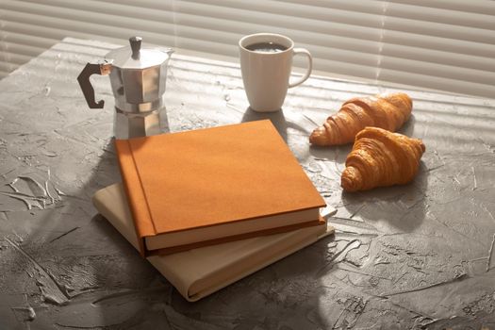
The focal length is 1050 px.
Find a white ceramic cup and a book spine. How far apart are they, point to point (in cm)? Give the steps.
White ceramic cup: pixel (269, 71), depth ~ 139.7 cm
Book spine: pixel (135, 192), depth ~ 115.6 cm
Gap across the image ~ 21.9 cm
Depth gap = 139.7 - 115.6 = 24.1 cm
Straight-line distance = sqrt(gap across the image**2 + depth gap**2) = sqrt(21.9**2 + 24.1**2) = 32.6 cm
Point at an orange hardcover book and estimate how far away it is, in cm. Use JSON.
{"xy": [215, 186], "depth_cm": 116.7}
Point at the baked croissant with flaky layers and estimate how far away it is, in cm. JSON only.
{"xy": [363, 118], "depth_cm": 134.4}
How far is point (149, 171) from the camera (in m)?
1.191
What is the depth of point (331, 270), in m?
1.128
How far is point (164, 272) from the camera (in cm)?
109.9
